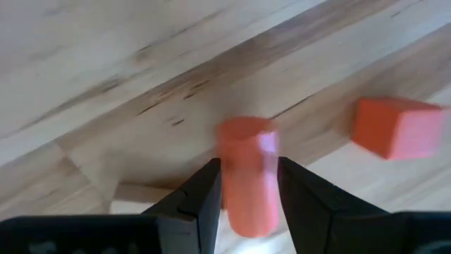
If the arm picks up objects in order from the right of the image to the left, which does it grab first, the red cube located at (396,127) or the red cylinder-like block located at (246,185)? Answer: the red cube
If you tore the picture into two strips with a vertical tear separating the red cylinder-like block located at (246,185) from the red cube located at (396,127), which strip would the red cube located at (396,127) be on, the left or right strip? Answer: right
